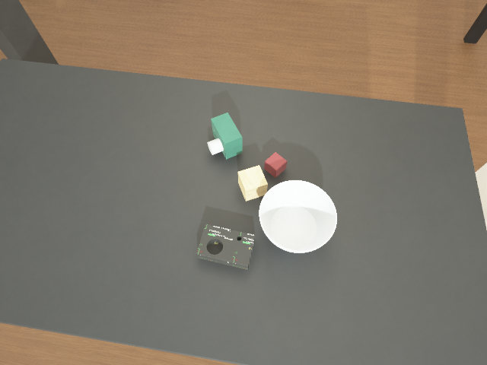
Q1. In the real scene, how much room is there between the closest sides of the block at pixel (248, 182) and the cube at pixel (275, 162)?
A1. 19 mm.

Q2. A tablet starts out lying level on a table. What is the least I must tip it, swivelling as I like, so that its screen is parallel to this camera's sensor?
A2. 29°.

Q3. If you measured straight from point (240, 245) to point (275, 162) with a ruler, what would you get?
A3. 172 mm.

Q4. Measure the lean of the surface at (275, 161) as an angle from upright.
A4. 90°.

